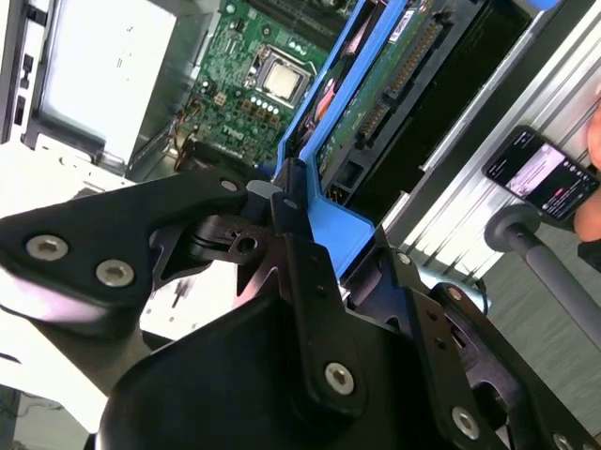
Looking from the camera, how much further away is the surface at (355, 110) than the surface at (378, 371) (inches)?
2.5 in
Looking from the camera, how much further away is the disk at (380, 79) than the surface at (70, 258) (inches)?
2.5 in
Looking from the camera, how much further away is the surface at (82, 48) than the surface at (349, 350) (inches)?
8.1 in
